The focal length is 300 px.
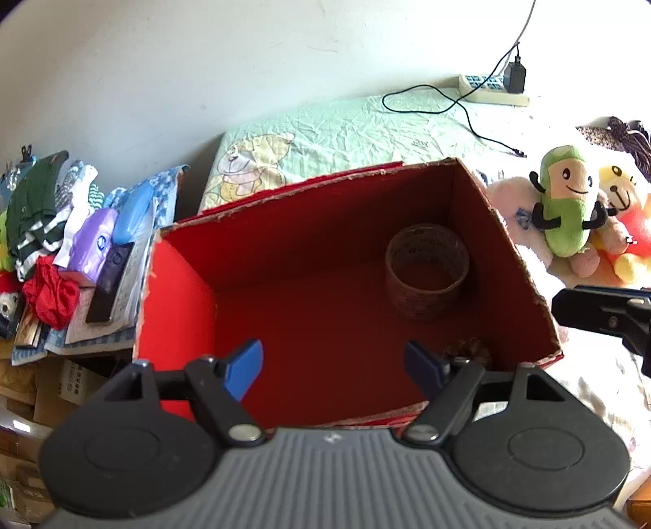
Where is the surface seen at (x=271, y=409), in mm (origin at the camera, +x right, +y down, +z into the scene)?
(-52, 116, 229)

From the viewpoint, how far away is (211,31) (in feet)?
1.136

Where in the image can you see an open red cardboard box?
(309,188)

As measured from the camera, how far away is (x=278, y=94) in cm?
47.1

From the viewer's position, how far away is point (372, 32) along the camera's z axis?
38.7 cm

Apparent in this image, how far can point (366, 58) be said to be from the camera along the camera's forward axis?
1.406 feet

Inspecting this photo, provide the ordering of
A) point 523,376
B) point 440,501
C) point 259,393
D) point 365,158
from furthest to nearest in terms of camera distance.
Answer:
point 365,158 > point 259,393 > point 523,376 > point 440,501

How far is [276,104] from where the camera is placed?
487 mm

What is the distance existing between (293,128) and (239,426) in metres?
0.476

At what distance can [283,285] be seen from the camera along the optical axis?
290 mm

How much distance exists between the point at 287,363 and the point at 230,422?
0.192 meters

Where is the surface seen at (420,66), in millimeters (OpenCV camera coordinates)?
(159, -375, 444)

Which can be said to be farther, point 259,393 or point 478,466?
point 259,393

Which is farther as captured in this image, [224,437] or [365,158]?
[365,158]

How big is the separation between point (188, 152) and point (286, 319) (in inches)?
18.28

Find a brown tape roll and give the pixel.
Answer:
(427, 269)

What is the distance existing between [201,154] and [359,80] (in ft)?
1.133

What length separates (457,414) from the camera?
0.067 meters

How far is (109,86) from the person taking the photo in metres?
0.362
